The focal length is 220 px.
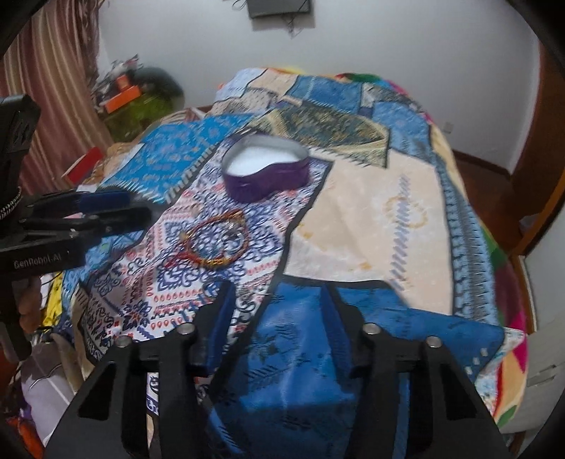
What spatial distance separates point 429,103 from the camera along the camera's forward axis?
1044mm

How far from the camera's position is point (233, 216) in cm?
20.7

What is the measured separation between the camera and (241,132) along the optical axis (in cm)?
30.6

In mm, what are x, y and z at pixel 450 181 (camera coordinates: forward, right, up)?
(274, 299, 88)

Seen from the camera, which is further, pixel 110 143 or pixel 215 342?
pixel 110 143

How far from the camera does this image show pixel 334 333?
88 millimetres

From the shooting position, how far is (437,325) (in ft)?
0.315

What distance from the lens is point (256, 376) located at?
100 millimetres

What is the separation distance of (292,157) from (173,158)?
0.192 metres

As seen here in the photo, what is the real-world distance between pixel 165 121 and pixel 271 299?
1.249 m

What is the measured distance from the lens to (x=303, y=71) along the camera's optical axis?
1.163 m

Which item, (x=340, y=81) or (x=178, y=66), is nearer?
(x=340, y=81)

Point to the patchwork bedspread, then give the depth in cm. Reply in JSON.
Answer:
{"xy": [371, 219], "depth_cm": 21.5}

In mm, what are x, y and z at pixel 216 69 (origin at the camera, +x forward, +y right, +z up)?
(1230, -431, 1213)

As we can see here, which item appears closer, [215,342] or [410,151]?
[215,342]

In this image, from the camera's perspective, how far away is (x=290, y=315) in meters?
0.130

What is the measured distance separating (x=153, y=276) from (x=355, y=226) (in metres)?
0.191

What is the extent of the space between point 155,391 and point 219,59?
175.4cm
